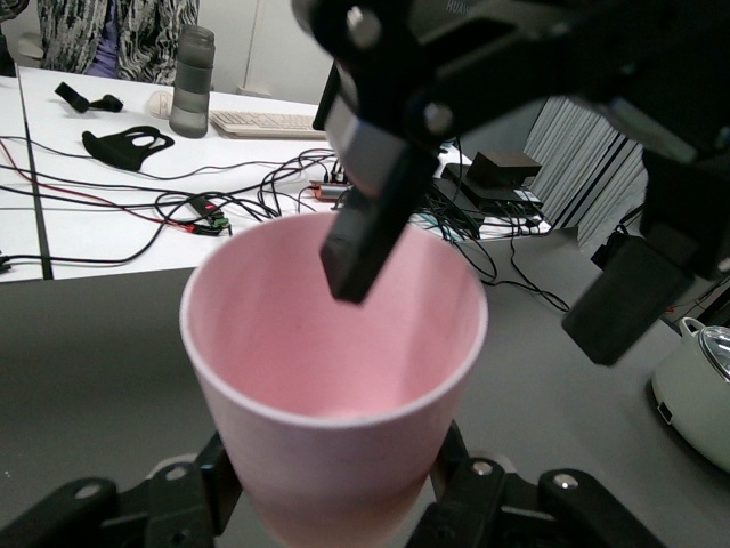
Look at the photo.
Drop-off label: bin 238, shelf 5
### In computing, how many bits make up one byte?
Eight bits

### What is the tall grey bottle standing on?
The grey bottle is standing on the white table.

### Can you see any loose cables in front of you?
Yes, several

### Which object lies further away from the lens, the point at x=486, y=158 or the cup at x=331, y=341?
The point at x=486, y=158

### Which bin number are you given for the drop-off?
Bin 238

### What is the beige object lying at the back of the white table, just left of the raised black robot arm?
A keyboard

